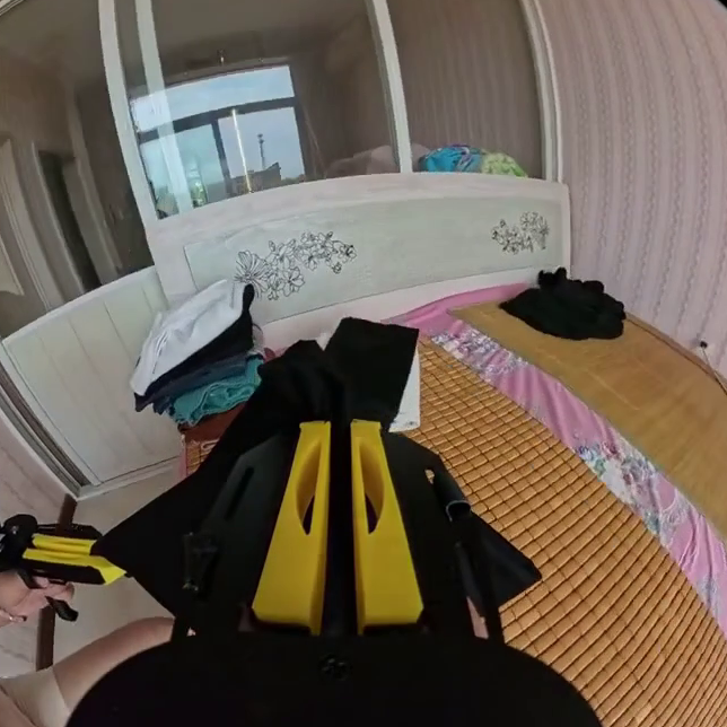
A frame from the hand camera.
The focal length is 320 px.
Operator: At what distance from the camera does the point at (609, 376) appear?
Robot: around 31.2 inches
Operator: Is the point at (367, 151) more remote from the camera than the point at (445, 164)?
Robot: no
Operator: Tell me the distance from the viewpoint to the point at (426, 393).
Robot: around 30.6 inches
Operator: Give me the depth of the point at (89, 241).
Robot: around 31.2 inches
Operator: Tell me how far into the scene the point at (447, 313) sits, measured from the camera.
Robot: around 45.3 inches
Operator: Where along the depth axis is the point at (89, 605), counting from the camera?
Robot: around 28.8 inches
